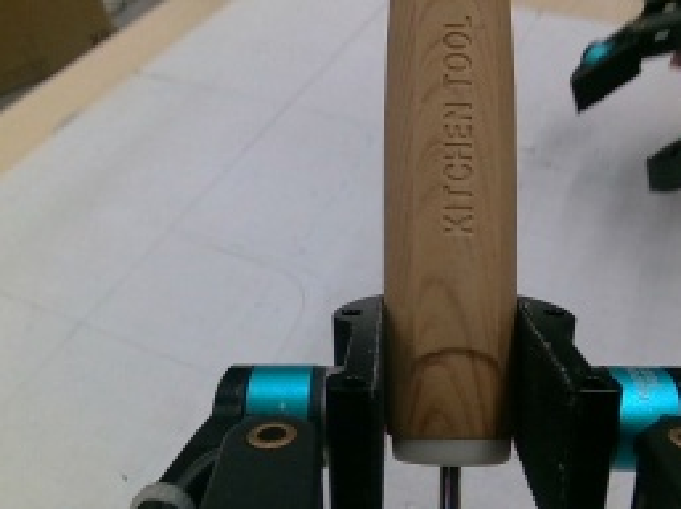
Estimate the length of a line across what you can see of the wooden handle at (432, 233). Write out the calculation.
Actual span ~ 2.5 cm
Endpoints: (385, 233), (515, 233)
Span in the image = 515 - 385 = 130 px
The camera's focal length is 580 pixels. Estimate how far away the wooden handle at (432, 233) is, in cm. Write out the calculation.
Distance = focal length * actual span / span in the image = 580 * 2.5 / 130 = 11.2 cm
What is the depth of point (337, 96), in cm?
40.2
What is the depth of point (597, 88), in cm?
31.0
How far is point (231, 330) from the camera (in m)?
0.276
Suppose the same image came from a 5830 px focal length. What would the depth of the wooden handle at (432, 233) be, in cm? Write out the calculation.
Distance = focal length * actual span / span in the image = 5830 * 2.5 / 130 = 112.1 cm
